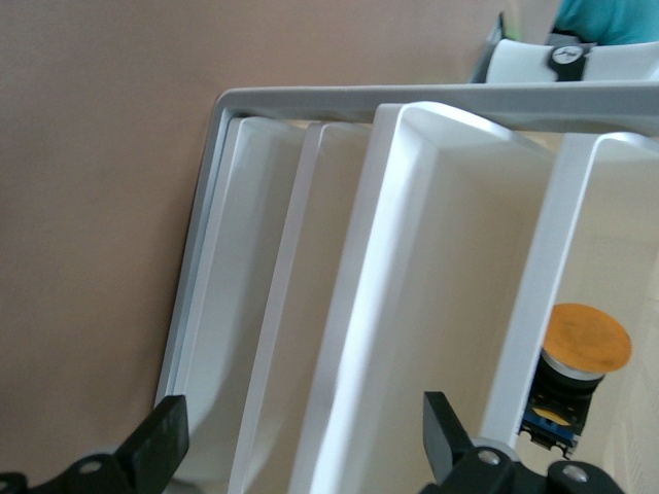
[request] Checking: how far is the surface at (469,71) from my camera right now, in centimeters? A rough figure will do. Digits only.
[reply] 60
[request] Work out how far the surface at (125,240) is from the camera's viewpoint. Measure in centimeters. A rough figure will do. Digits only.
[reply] 24
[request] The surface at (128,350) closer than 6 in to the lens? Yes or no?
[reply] No
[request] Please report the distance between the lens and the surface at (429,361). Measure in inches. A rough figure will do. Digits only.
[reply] 11
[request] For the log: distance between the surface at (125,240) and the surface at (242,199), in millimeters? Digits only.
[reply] 77
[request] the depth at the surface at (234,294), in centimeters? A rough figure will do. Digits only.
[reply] 29
